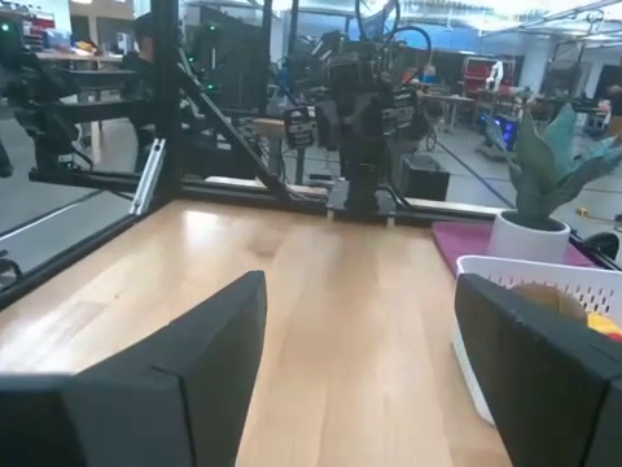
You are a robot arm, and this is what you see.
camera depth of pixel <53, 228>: 2.597 metres
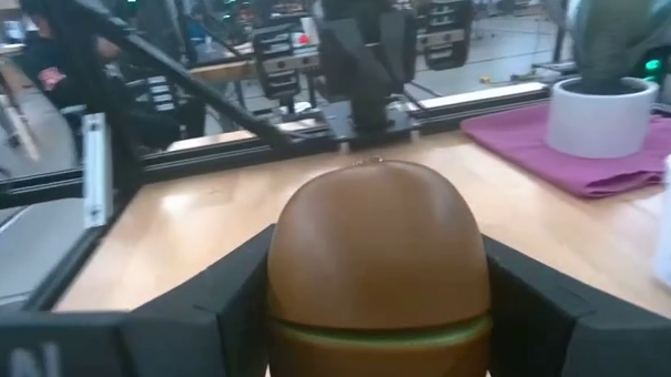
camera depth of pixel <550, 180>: 0.380 metres
